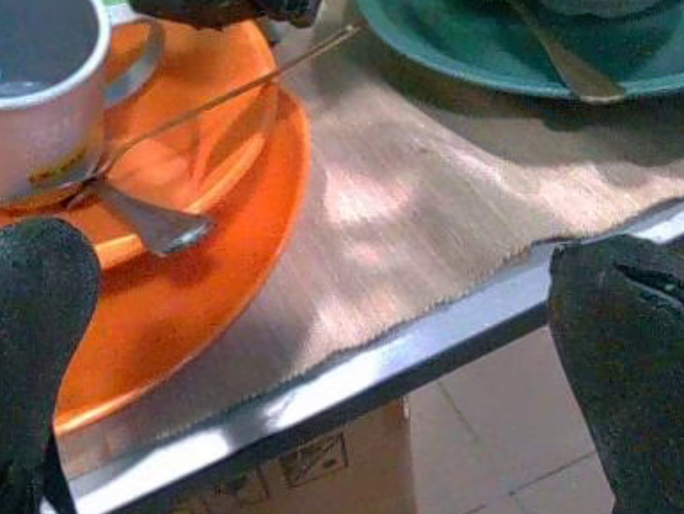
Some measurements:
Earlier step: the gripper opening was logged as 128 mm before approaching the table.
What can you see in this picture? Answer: A cup and metal cutlery rest with stacked orange plates on a cloth-covered table, with a teal plate holding another utensil at the upper right and dark gripper fingers at the edges.
How far from the camera would you say the surface at column 379, row 255 is? Answer: 292 mm from the camera.
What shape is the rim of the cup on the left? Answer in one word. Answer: Round
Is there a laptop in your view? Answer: No, there isn't.
From where the camera sits, does the orange plates at column 240, row 249 lie nearer than the teal plate at column 681, row 36? Answer: yes
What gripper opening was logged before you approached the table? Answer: 128 mm
Is the surface at column 366, row 185 in front of the surface at column 530, row 472, as seen from the camera? Answer: yes
